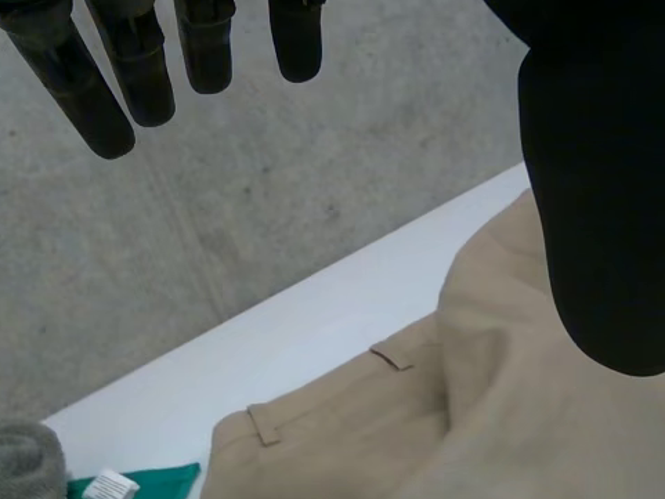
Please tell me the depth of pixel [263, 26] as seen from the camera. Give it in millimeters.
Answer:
733 mm
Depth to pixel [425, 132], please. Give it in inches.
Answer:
34.7 in
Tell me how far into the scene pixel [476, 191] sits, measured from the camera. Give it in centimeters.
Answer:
91.4 cm
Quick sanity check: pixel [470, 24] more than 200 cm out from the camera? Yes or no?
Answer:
no
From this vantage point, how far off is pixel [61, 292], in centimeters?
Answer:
63.4 cm
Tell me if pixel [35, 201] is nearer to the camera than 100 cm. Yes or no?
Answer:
yes
